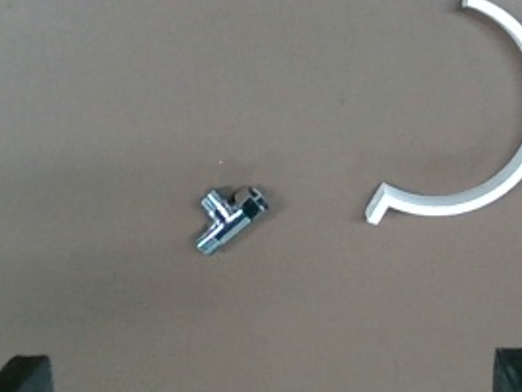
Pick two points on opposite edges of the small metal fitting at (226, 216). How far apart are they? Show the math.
True size ≈ 3.5 cm
Edges: (208, 193), (237, 231)
Size in pixels = √((237 − 208)² + (231 − 193)²) = 48 px
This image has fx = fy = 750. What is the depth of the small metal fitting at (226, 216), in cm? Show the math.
Distance = focal length × true size ÷ size in pixels = 750 × 3.5 ÷ 48 = 54.7 cm
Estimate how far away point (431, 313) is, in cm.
56.3
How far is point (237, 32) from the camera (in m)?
0.544
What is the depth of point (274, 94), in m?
0.548
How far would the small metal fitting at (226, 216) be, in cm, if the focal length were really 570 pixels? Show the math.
Distance = focal length × true size ÷ size in pixels = 570 × 3.5 ÷ 48 = 41.6 cm
